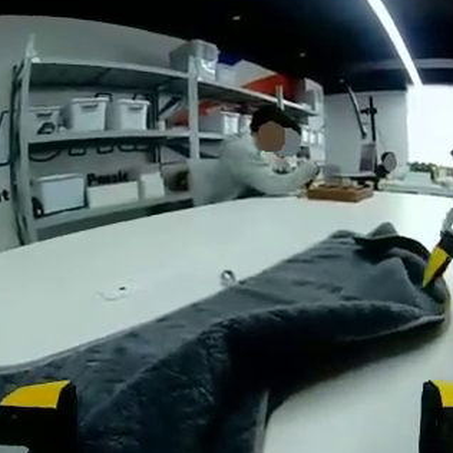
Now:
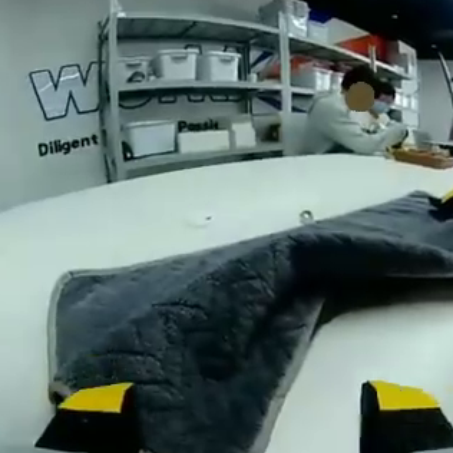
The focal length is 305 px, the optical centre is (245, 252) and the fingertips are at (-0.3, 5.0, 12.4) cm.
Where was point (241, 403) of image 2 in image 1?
out of view
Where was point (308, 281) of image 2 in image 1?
[251, 371]
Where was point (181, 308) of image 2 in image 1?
[109, 439]
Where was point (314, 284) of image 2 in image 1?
[258, 372]
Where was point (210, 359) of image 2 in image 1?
out of view
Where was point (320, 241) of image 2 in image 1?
[257, 323]
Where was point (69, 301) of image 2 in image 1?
out of view
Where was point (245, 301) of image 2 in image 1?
[183, 416]
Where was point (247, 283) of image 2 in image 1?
[181, 393]
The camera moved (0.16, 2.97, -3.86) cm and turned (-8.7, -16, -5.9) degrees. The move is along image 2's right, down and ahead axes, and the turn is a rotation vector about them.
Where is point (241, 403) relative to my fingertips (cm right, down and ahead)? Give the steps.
Same point in image 1: out of view, so can't triangulate
Estimated depth ≈ 16.0 cm
Right of the camera ≈ -0.2 cm
Down from the camera ≈ 8.7 cm
Offset = (right, down, depth) − fingertips = (-0.2, 8.7, 16.0) − (-0.3, 5.0, 12.4) = (0.1, 3.7, 3.6) cm
Between the fingers? no
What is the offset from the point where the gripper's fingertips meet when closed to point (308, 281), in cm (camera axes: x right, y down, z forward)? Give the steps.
Same point in image 1: (251, 371)
Lens distortion: too large to triangulate
Estimated depth ≈ 23.1 cm
Right of the camera = (x − centre x) × depth / focal length = (308 − 245) × 23.1 / 305 = 4.8 cm
Down from the camera = (y − centre y) × depth / focal length = (281 − 252) × 23.1 / 305 = 2.2 cm
Offset = (right, down, depth) − fingertips = (4.8, 2.2, 23.1) − (-0.3, 5.0, 12.4) = (5.1, -2.8, 10.7) cm
Between the fingers? no
